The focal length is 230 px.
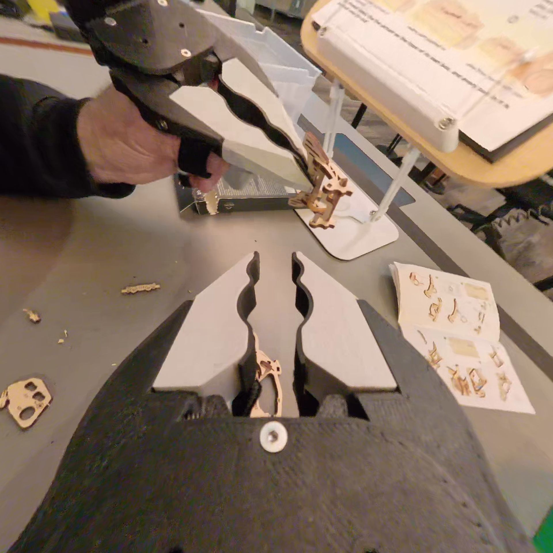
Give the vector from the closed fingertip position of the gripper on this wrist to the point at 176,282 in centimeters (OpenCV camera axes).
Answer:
(-10.5, 2.1, 9.1)

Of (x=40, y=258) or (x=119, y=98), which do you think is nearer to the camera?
(x=119, y=98)

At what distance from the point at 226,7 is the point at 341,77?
1.367m

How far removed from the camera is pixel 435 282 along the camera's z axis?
0.325 meters

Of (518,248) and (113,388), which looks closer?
(113,388)

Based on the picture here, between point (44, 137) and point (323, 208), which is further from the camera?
point (44, 137)

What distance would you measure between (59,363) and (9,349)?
36 millimetres

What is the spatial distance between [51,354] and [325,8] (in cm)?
47.5

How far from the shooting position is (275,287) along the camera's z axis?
0.898ft

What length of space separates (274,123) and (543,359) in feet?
1.574

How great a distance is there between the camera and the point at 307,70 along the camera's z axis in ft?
1.404

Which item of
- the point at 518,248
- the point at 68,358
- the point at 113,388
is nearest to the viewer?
the point at 113,388

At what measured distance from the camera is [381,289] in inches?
12.61

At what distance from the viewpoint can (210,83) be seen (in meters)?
0.169

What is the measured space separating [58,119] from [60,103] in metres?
0.014

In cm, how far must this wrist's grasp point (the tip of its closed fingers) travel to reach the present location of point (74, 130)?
19.4

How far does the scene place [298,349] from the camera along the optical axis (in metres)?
0.077

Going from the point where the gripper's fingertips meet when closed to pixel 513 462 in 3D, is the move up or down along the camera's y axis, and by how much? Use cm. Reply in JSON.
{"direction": "down", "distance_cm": 20.5}

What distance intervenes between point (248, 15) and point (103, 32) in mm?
5427

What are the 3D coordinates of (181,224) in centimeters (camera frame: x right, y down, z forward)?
(-11.7, -6.4, 28.6)

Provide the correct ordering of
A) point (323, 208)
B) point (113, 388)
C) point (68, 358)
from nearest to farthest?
1. point (113, 388)
2. point (323, 208)
3. point (68, 358)

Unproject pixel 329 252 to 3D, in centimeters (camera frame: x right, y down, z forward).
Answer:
(7.5, -3.4, 32.8)

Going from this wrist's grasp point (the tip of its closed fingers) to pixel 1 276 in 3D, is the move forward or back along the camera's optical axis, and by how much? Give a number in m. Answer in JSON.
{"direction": "forward", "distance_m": 0.048}

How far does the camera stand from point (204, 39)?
0.153 m

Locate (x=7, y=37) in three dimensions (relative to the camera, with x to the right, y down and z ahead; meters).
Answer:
(-0.448, -0.397, 0.386)

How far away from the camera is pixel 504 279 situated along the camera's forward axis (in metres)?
0.420

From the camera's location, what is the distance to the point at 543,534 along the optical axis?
0.204 meters
